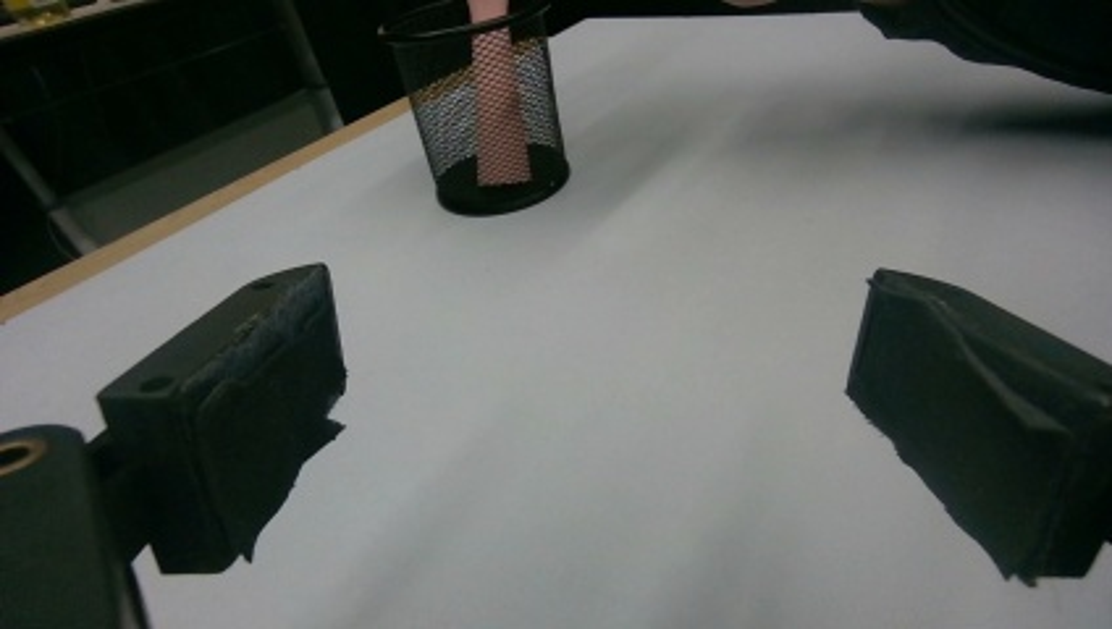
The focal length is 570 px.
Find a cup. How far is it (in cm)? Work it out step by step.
Pixel: (452, 119)
Opposite edges: (414, 113), (555, 97)
Size in pixels = sqrt((555 - 414)**2 + (113 - 97)**2) = 142 px
True size ~ 7.6 cm
Distance from the camera = focal length * true size / size in pixels = 570 * 7.6 / 142 = 30.5 cm
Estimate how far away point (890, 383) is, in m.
0.082
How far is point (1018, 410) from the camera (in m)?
0.062
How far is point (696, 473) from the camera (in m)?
0.175
